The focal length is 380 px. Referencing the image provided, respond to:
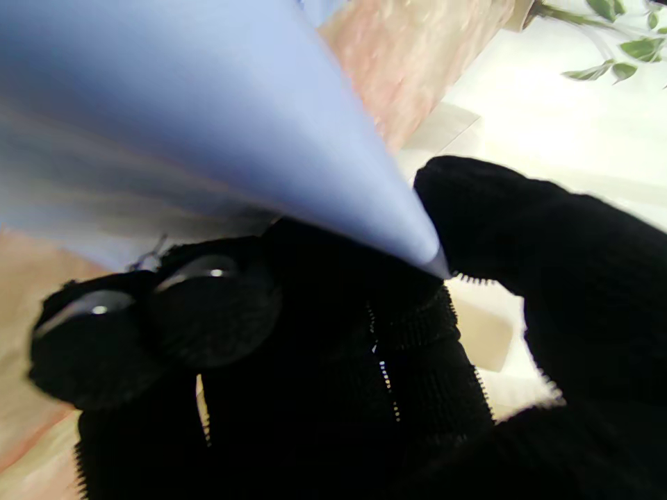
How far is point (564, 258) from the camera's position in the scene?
6.1 cm

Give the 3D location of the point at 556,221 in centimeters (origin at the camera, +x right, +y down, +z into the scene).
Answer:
(3.8, -0.5, 6.4)

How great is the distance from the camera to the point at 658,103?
23.13 inches

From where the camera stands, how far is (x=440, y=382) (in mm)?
91

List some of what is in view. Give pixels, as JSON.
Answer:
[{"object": "shirt", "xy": [285, 138]}]

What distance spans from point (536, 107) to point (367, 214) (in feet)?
2.24

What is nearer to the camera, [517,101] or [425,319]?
[425,319]

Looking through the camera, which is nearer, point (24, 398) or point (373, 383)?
point (373, 383)

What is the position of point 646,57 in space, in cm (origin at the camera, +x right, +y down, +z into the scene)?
(56.3, -34.7, 65.8)

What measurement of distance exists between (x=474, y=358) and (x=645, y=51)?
2.269ft

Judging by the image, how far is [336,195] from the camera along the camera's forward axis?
0.07 m

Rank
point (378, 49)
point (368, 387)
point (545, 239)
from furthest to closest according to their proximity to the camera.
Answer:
point (378, 49)
point (368, 387)
point (545, 239)

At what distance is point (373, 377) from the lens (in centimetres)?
9.3

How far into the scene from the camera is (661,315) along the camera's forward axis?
0.05 m

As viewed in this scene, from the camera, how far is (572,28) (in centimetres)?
73.7

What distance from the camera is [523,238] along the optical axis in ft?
0.22

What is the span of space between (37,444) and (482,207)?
12.78 inches

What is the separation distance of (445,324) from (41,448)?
0.31 meters
